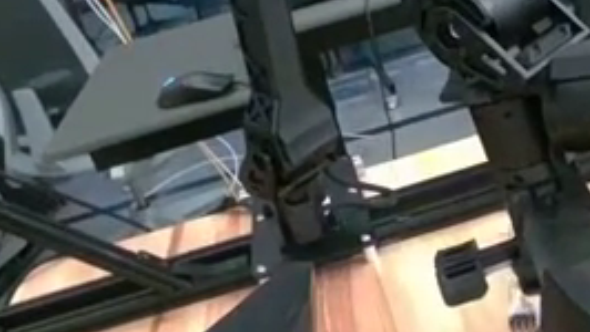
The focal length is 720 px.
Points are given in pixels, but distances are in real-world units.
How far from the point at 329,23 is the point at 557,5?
0.64 meters

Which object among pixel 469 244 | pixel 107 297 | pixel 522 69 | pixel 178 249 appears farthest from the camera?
pixel 178 249

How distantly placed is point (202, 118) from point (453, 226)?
49.2 centimetres

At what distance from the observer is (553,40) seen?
422mm

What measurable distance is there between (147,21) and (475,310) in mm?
3043

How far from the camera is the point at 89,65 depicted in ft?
7.05

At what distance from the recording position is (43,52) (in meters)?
2.17

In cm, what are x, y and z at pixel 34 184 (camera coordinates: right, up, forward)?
(-82.0, -6.0, 239.9)

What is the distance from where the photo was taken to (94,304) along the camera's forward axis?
30.12 inches

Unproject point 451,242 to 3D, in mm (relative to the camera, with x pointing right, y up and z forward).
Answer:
(154, -75, 691)

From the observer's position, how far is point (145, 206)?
9.352 feet

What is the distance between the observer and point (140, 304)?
0.74 meters

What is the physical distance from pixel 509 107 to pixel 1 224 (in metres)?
0.48

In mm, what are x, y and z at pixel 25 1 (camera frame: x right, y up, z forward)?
(-724, 450, 2049)

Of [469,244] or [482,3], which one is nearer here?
[482,3]

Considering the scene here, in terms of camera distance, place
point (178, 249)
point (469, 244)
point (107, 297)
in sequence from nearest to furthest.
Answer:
1. point (469, 244)
2. point (107, 297)
3. point (178, 249)

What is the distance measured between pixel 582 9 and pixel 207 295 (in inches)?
94.65

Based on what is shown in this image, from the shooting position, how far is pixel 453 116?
300.6cm

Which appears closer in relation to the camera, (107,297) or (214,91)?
(107,297)

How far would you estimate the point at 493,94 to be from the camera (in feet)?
1.42

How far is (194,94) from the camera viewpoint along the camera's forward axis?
43.25 inches

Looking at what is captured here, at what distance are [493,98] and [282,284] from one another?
1.207 feet
